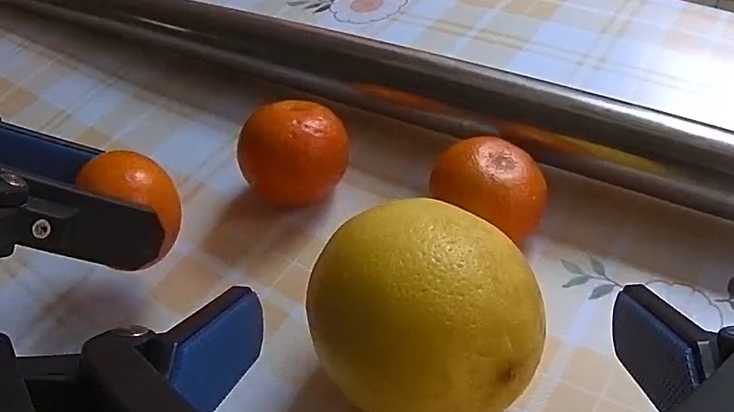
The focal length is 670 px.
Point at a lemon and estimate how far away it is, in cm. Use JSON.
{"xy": [421, 302], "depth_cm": 13.7}
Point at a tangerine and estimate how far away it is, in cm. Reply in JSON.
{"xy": [291, 148], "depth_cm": 21.4}
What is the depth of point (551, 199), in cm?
22.1
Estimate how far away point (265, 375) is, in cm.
17.8
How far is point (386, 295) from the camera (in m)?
0.140
